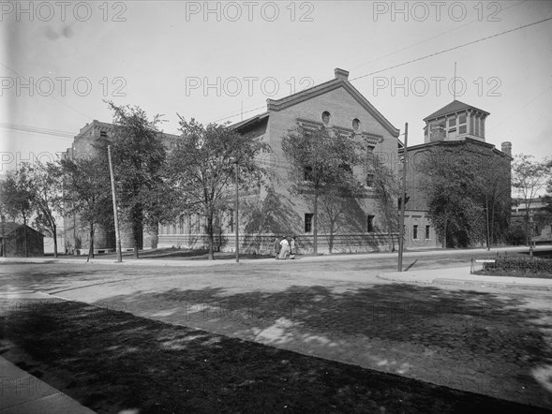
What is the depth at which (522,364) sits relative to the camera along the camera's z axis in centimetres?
516

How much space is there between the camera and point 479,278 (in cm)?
1422

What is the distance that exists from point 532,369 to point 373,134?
118 ft

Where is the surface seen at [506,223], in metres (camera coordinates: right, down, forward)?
(30.68, 2.18, 51.64)

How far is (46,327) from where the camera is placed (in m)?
7.33

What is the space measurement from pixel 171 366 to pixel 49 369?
1581 mm

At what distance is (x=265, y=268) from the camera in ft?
68.5

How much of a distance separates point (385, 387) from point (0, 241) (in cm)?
4401

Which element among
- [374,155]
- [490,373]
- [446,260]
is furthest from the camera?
[374,155]

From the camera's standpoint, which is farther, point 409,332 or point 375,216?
point 375,216

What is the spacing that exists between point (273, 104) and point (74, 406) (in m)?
30.2

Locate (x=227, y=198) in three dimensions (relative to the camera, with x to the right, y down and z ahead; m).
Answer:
(-3.44, -0.63, 27.50)

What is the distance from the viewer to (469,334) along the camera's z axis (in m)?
6.68

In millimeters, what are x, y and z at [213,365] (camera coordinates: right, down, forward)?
(-819, 2071, 5073)

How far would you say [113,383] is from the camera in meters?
4.49

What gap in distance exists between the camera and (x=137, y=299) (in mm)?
10686

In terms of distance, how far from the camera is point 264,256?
30.5 meters

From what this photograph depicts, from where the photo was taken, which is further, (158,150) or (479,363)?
(158,150)

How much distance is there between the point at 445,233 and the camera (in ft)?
138

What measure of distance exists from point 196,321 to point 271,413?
431 centimetres

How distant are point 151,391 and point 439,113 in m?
59.0

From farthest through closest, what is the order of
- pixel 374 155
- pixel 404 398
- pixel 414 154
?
pixel 414 154, pixel 374 155, pixel 404 398

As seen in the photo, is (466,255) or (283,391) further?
(466,255)
